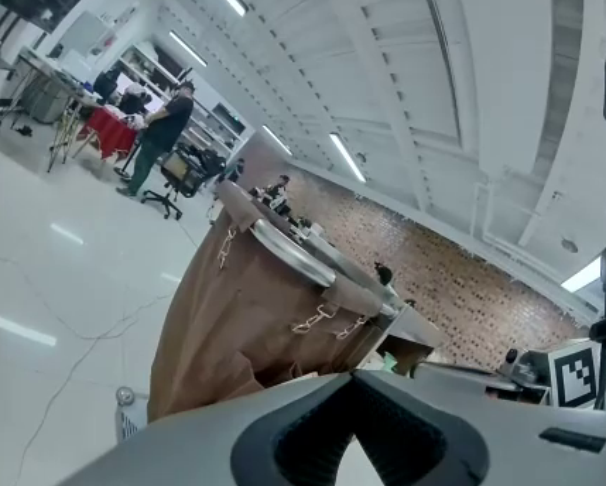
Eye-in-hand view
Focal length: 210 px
How far off is the bag @ (235, 319) from whoever took this picture? Report lengths in m. Answer: Roughly 0.279 m.
Pick the nearer of point (219, 329) and point (530, 372). Answer: Point (530, 372).
camera distance: point (520, 359) less than point (238, 319)? (yes/no) Answer: Yes.
What's the spatial distance between point (219, 329) and the bag @ (235, 319)? Report lengths in m. Answer: Roughly 0.030 m.
Looking at this photo, is point (538, 368) or point (218, 379) farther from where the picture was taken? Answer: Point (218, 379).
Please report the distance between the lens and point (247, 232). Report lengths in m. Answer: Roughly 0.286 m.
How much is the distance from point (538, 368) to point (520, 359)? Report lengths in m. Answer: Roughly 0.033 m.
